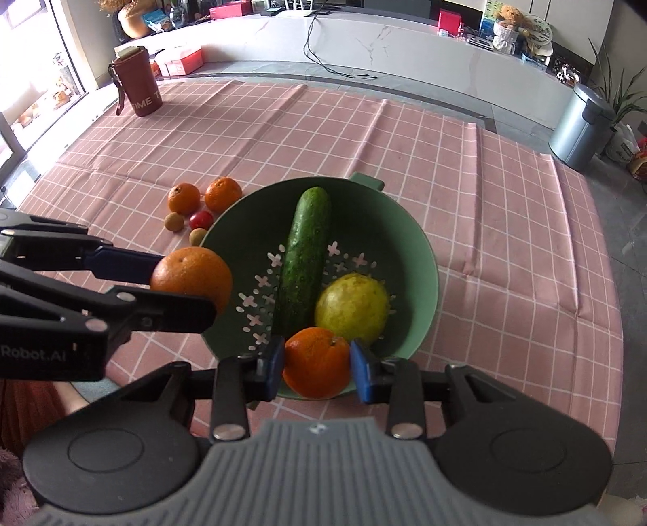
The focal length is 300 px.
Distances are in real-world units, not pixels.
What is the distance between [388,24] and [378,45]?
142 mm

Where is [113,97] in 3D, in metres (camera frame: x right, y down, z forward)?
(-1.536, -1.305, 1.587)

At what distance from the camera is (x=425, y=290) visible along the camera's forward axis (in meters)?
0.232

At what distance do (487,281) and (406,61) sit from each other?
1.502 m

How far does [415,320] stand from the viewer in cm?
23.3

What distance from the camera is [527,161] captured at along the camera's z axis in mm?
411

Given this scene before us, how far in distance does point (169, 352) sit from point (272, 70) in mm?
1690

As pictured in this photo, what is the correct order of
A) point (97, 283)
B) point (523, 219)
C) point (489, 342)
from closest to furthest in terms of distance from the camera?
1. point (489, 342)
2. point (97, 283)
3. point (523, 219)

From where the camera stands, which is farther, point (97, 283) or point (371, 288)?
point (97, 283)

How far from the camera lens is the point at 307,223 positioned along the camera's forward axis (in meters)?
0.255

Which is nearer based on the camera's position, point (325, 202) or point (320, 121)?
point (325, 202)

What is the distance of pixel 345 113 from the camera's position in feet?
1.528

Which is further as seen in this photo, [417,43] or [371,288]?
[417,43]

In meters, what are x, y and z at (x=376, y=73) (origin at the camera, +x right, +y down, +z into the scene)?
(0.312, -1.087, 1.375)

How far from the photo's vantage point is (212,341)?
20.5cm

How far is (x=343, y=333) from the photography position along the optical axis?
232mm

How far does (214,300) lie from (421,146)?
0.404m

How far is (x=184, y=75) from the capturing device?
1.517m

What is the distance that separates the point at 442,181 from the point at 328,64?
1.493 meters

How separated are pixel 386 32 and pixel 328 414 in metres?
1.663

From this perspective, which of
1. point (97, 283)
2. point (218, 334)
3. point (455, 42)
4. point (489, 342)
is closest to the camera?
point (218, 334)

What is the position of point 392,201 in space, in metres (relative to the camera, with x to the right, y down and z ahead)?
(0.064, -0.062, 0.254)

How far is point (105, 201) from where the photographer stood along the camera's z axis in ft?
1.277
